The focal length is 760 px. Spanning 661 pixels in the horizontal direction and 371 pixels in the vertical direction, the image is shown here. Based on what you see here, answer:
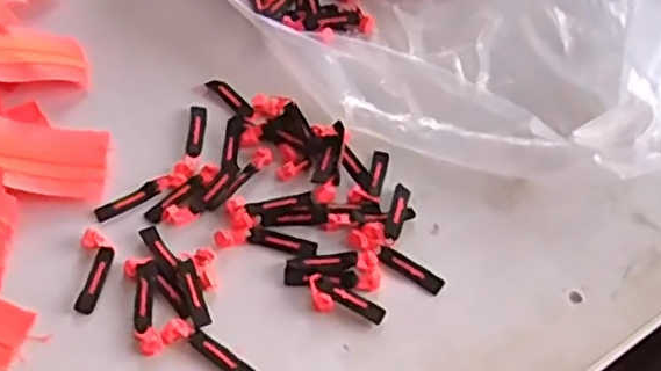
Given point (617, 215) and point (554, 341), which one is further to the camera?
point (617, 215)

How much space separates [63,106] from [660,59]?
0.456m

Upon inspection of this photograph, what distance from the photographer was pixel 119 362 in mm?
455

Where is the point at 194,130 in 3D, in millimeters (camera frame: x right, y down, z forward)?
(-100, -41, 559)

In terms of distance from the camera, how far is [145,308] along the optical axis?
0.473 m

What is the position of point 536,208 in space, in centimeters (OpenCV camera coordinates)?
(14.5, 1.6, 54.2)

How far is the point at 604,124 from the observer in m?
0.571

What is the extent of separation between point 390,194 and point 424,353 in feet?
0.389

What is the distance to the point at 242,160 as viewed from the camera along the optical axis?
0.542 metres

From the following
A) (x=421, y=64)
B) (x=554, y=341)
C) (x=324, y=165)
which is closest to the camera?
(x=554, y=341)

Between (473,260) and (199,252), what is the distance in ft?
0.599

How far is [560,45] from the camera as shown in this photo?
0.633 meters

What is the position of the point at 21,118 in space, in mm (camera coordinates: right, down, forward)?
(-231, -50, 560)

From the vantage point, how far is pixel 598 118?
57.7cm

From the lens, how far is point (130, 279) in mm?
482

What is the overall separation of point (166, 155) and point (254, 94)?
8.5 cm

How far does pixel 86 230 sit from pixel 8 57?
15.3 cm

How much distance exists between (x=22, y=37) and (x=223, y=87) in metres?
0.158

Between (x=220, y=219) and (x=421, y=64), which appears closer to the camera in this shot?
(x=220, y=219)

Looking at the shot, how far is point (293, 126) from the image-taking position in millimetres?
555

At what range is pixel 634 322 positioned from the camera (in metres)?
0.500

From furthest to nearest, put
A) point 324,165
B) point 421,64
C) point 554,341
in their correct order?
1. point 421,64
2. point 324,165
3. point 554,341

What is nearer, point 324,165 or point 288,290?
point 288,290
